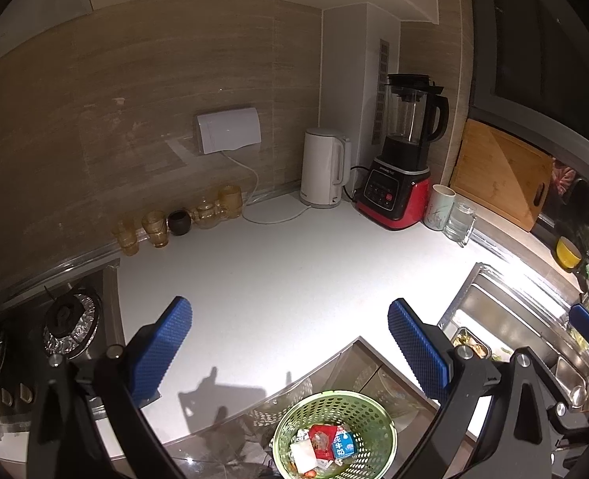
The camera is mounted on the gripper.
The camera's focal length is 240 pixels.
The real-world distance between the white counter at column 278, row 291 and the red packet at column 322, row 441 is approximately 47 cm.
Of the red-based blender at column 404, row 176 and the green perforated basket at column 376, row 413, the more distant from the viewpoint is the red-based blender.
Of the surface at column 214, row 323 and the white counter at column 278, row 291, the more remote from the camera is the white counter at column 278, row 291.
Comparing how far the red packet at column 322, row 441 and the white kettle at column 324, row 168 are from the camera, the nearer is the red packet.
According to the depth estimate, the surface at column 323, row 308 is 49 cm from the camera.
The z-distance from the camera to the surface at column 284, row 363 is 38 cm.
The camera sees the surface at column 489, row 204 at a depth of 69 cm.
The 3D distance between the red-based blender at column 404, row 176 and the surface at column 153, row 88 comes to 74 cm.
